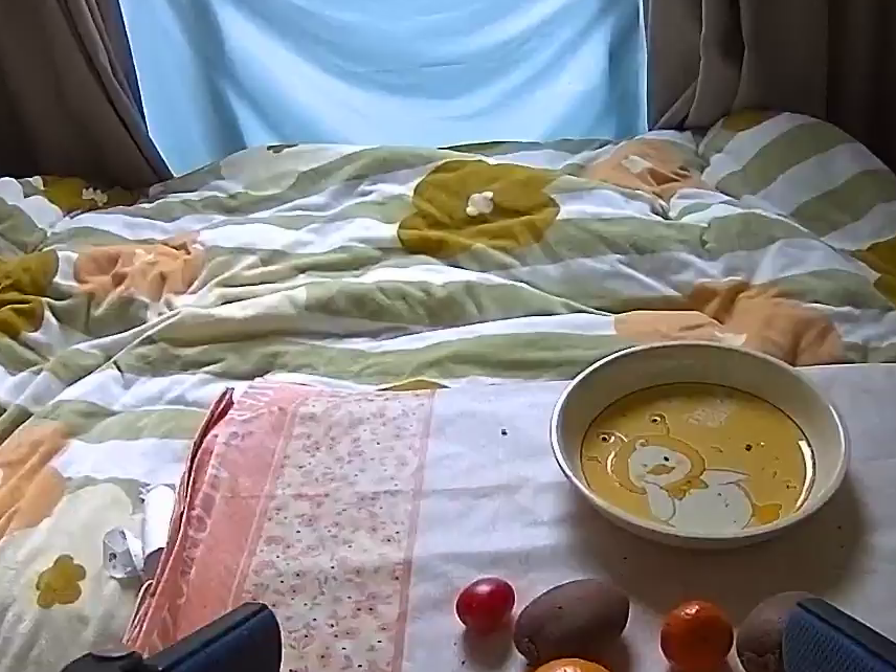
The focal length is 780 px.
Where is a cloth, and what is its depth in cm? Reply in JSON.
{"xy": [504, 477], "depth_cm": 53.3}
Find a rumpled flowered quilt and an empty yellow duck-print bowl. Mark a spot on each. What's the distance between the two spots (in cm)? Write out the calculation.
Rumpled flowered quilt: at (377, 258), depth ≈ 114.6 cm
Empty yellow duck-print bowl: at (826, 426), depth ≈ 51.3 cm
Offset in the image plane ≈ 50.6 cm
Depth offset = 114.6 - 51.3 = 63.3 cm
Straight-line distance = sqrt(offset in the image plane^2 + depth offset^2) = sqrt(50.6^2 + 63.3^2) = 81.0 cm
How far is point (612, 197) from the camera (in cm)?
112.4
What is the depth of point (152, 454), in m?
0.88
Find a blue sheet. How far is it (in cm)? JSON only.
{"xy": [377, 9], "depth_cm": 149.3}
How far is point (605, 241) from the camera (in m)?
1.07
